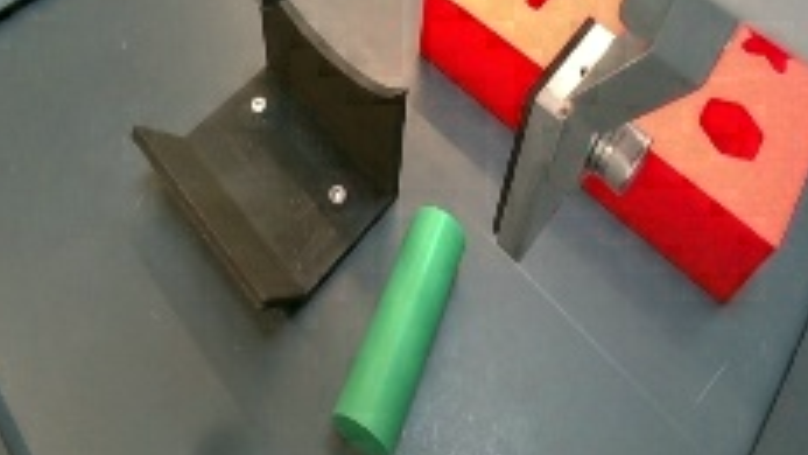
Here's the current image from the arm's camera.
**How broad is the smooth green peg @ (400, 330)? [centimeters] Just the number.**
3.3

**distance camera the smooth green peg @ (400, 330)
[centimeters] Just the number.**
27.1

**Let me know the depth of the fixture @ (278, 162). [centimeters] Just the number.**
34.4

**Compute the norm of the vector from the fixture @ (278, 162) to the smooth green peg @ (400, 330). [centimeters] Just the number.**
12.1

